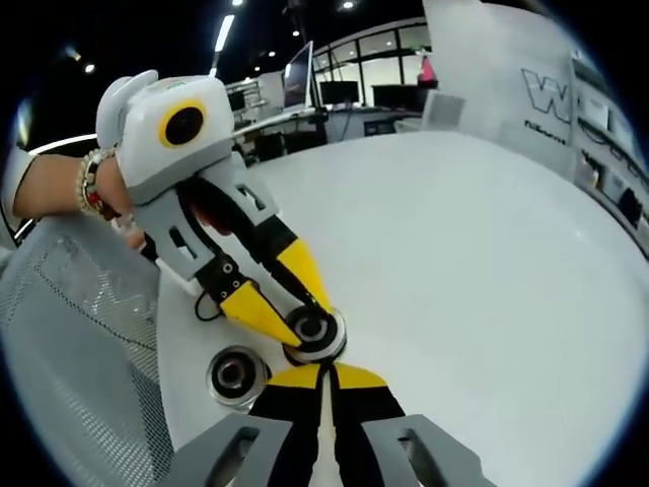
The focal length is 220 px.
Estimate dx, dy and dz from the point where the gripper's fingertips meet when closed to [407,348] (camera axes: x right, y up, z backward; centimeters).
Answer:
(4.9, 0.1, -0.1)

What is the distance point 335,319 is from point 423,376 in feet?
0.226

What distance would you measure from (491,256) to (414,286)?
101 millimetres

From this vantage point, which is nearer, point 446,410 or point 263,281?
point 446,410

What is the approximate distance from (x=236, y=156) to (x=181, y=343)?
0.160 meters

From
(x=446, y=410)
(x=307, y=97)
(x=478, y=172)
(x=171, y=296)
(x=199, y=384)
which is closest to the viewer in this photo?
(x=446, y=410)

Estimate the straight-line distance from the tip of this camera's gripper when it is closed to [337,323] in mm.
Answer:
22

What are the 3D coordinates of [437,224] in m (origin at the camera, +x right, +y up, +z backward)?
(0.127, 0.038, -0.223)

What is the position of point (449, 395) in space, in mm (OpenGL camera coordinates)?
(75, -84, -96)

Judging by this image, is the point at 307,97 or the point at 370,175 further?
the point at 307,97

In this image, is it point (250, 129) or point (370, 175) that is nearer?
point (370, 175)

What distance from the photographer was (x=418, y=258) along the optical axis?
0.188 metres

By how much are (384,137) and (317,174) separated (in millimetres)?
392

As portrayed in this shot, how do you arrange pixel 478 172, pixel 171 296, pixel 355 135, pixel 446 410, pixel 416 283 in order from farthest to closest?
pixel 355 135 > pixel 478 172 > pixel 171 296 > pixel 416 283 > pixel 446 410

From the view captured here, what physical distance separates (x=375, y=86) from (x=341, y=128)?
1.636 meters

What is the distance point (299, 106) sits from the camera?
55.0 centimetres

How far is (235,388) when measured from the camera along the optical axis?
0.101 m

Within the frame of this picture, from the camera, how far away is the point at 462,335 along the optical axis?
124 mm

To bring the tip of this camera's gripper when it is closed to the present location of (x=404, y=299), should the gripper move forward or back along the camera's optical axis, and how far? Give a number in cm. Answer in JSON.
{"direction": "forward", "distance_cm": 3.1}

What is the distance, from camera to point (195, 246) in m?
0.104

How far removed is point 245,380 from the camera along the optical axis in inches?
4.12

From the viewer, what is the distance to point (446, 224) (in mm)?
221

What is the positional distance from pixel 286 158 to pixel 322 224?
35.7 centimetres

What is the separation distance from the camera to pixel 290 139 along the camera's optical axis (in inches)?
90.64

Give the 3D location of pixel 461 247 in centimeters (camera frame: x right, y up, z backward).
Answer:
(13.9, 1.1, -19.1)

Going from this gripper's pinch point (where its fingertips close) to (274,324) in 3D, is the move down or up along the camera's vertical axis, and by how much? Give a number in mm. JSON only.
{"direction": "up", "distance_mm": 25}

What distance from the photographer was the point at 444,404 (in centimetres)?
9.2
